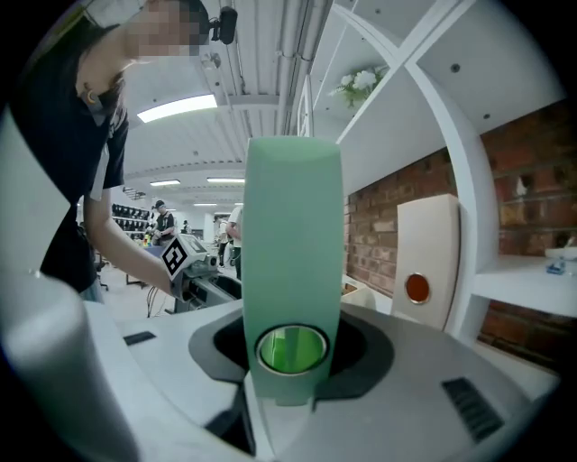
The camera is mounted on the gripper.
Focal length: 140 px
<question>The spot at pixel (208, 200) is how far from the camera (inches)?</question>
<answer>Along the camera's viewing axis, the spot at pixel (208, 200) is 174.1in out.</answer>
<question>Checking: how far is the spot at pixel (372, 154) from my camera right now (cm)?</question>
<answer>The spot at pixel (372, 154) appears at a camera distance of 30.3cm.</answer>
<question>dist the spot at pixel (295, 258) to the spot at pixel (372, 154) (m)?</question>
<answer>The spot at pixel (295, 258) and the spot at pixel (372, 154) sit about 0.388m from each other.</answer>
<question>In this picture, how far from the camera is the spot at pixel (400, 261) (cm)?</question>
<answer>The z-distance from the camera to the spot at pixel (400, 261) is 11.8cm.</answer>
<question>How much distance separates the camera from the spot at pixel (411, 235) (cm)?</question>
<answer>The camera sees the spot at pixel (411, 235) at a depth of 10.7cm.</answer>
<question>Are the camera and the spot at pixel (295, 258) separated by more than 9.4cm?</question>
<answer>no</answer>
